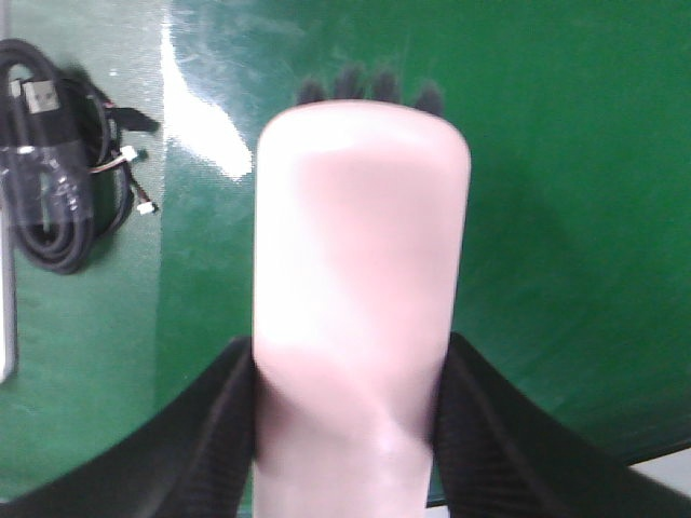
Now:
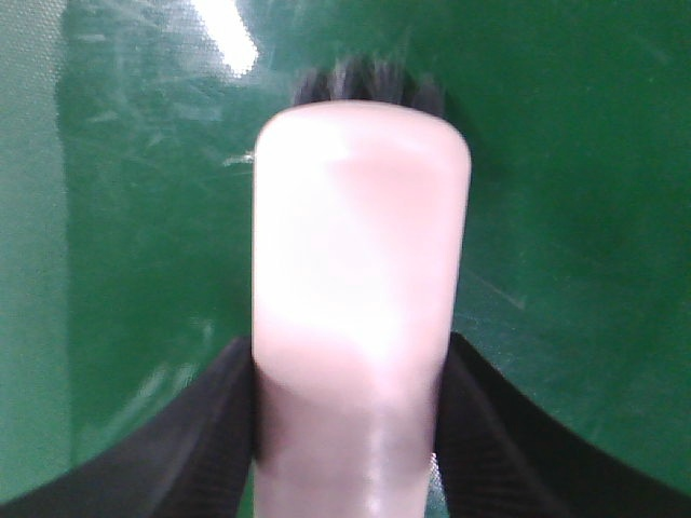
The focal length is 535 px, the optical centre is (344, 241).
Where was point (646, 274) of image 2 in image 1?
[519, 128]
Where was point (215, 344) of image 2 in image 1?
hidden
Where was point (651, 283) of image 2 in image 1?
[523, 133]
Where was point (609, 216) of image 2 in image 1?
[489, 93]
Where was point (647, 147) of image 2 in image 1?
[502, 48]
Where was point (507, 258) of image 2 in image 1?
hidden
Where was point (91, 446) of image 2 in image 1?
[171, 301]
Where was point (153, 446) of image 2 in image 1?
on the gripper
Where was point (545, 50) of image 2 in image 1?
out of view
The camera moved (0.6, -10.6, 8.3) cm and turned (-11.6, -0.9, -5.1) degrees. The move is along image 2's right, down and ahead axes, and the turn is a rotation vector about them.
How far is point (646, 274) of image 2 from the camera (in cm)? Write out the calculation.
Match in image 1: (519, 128)
Lens distortion: small
Corrected for the turn = (519, 128) rotated by (11.6, 0.9, 5.1) degrees = (555, 25)
Shift in y = 25 − 274 = -249 px
Pixels from centre = 25 − 241 = -216 px
Depth = (focal length × move down − pixels from centre × move ahead) / shift = (535 × (-10.6) − (-216) × 8.3) / (-249) = (-5671 − (-1792.8)) / (-249) = -3878.2 / (-249) = 15.6 cm
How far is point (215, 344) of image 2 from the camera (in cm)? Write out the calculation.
Match in image 1: hidden, so can't triangulate
Depth ≈ 17.4 cm
